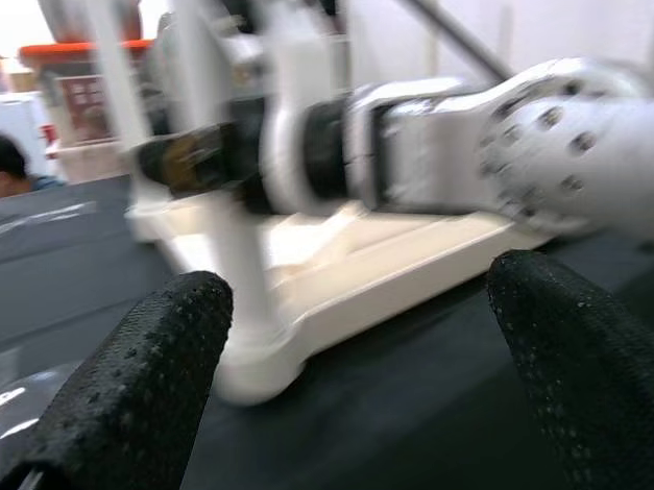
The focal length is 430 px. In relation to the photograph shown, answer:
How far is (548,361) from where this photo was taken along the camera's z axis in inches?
3.07

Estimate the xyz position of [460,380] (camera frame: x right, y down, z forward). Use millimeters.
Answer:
(85, 86, 269)

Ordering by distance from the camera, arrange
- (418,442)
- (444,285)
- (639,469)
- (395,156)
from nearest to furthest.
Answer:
(639,469)
(395,156)
(418,442)
(444,285)

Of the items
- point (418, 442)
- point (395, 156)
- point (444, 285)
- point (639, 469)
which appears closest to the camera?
point (639, 469)

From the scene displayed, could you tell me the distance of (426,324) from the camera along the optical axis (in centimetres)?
32.5

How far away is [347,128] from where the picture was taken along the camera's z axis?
0.575 ft

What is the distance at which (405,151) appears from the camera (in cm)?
16.7

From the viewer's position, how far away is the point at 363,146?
17.3 cm

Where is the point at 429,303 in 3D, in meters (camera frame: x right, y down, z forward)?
(0.084, 0.049, 0.349)

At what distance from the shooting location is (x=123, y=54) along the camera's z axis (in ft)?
1.563

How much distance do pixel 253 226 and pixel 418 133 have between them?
0.350ft

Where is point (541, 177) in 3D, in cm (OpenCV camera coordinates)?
(7.2, -2.3, 14.1)

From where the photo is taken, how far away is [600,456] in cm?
6.5

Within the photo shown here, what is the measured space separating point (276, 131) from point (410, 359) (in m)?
0.184

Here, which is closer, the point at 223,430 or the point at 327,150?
the point at 327,150

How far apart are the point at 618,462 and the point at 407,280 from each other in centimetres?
26.0

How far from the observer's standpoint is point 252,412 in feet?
0.849

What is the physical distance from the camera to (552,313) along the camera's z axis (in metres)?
0.078

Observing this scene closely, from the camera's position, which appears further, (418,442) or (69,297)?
(69,297)

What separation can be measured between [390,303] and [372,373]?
5.9cm

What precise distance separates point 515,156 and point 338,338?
191 mm

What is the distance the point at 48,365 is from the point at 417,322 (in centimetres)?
28.0
